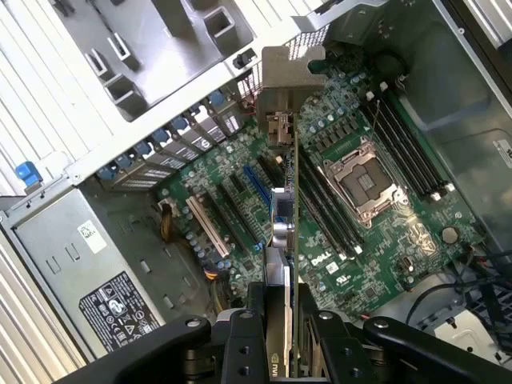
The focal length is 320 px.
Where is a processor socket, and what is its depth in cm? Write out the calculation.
Position in the image: (360, 178)
Edges: (347, 155), (381, 211)
Size in pixels = √((381 - 347)² + (211 - 155)²) = 66 px
True size ≈ 8.3 cm
Distance = focal length · true size / size in pixels = 320 · 8.3 / 66 = 40.2 cm
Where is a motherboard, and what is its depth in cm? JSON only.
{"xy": [386, 220], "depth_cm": 39.6}
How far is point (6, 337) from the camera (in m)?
0.43
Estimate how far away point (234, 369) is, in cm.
8.1
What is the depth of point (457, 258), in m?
0.40
